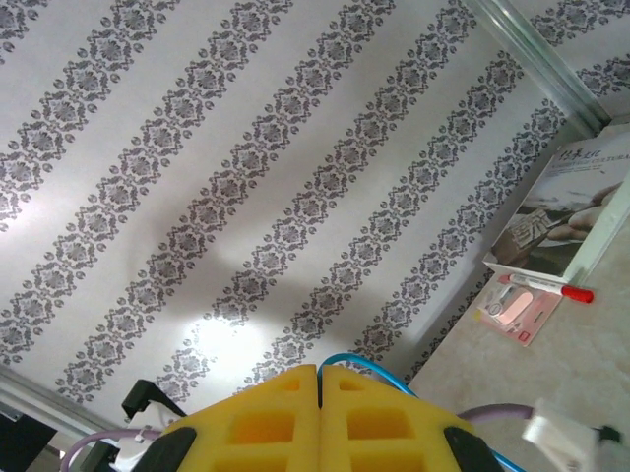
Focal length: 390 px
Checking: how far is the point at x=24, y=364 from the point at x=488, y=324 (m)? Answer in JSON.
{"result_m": 0.785}

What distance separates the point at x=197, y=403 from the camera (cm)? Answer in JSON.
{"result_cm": 71.6}

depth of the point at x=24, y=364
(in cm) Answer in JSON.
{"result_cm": 64.8}

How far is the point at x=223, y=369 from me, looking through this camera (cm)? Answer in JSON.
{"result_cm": 71.5}

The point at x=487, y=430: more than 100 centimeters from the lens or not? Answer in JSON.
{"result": false}

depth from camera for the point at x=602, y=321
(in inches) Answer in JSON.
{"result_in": 19.2}

